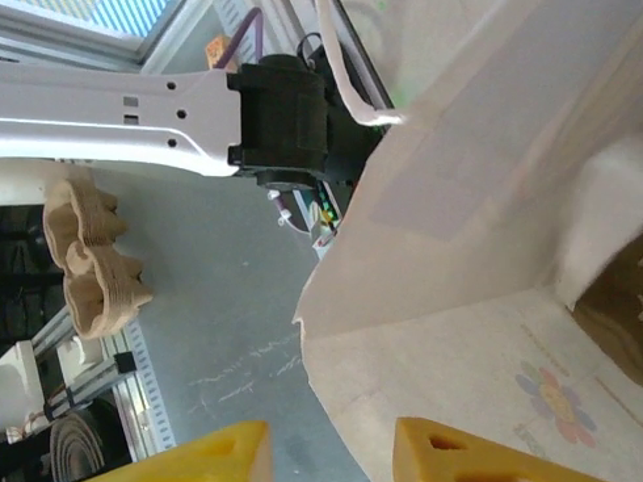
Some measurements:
- the spot at pixel [4, 285] camera distance (centimetres): 252
- the spot at pixel [131, 198] z-depth (centimetres): 71
- the spot at pixel [188, 76] or the spot at pixel [276, 251] farther away: spot at pixel [276, 251]
- proximity winner the spot at pixel [518, 473] vs the spot at pixel [112, 78]: spot at pixel [518, 473]
- distance camera to the spot at pixel [319, 290] (centimetres): 15
